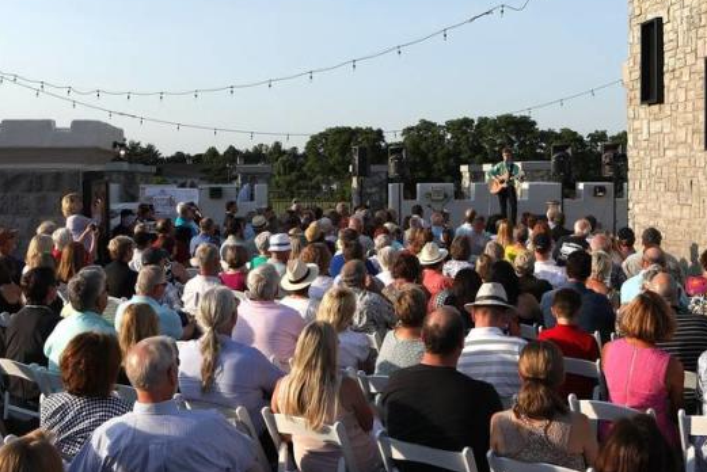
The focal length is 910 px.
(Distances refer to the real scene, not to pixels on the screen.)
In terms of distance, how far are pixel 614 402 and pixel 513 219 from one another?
13651mm

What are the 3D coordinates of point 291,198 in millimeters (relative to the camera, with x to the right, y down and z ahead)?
(-2566, -1560, 37969)

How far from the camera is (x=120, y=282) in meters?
6.82

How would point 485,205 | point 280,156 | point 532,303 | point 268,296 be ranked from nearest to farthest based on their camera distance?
point 268,296 → point 532,303 → point 485,205 → point 280,156

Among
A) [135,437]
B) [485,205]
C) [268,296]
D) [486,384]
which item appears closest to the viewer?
[135,437]

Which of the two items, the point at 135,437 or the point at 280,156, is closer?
the point at 135,437

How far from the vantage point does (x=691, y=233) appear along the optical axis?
38.3ft

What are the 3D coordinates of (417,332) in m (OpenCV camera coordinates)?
(0.35, 0.52, 4.96)

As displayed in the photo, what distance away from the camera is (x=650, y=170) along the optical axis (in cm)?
1281

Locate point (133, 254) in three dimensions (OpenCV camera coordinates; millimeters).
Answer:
(-1893, 154, 7987)

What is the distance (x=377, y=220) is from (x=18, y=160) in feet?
15.7

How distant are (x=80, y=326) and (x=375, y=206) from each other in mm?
20252

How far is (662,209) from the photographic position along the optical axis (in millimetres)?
12458

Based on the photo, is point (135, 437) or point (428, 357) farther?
point (428, 357)

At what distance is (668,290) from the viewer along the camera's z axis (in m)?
5.89

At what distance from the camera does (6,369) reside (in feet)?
15.8

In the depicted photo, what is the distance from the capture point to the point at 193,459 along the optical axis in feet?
11.2

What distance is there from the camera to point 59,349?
4.97 meters

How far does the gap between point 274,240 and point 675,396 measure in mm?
4870

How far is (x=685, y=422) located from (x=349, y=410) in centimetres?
145

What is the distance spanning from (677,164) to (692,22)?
6.13ft

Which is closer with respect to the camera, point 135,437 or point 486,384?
point 135,437

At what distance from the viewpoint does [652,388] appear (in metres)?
4.35
